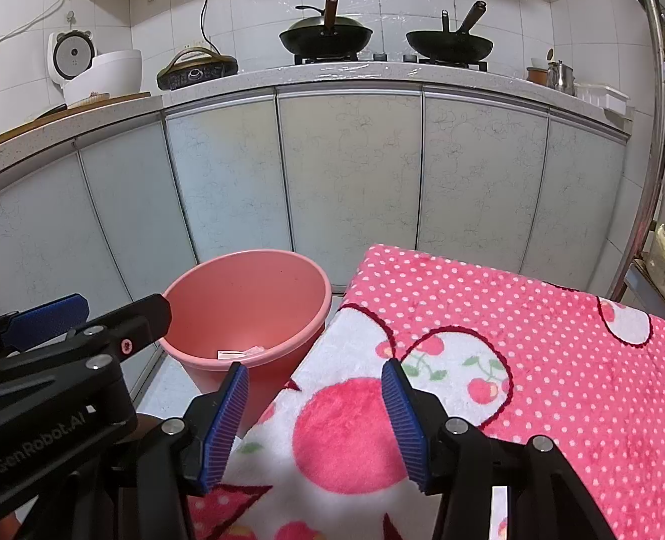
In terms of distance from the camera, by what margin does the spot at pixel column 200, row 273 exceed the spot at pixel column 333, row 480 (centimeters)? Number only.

23.7

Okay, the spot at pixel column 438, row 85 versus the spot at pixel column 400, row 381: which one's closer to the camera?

spot at pixel column 400, row 381

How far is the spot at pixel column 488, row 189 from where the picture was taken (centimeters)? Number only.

81.1

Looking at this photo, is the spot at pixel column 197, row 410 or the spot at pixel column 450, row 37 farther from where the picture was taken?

spot at pixel column 450, row 37

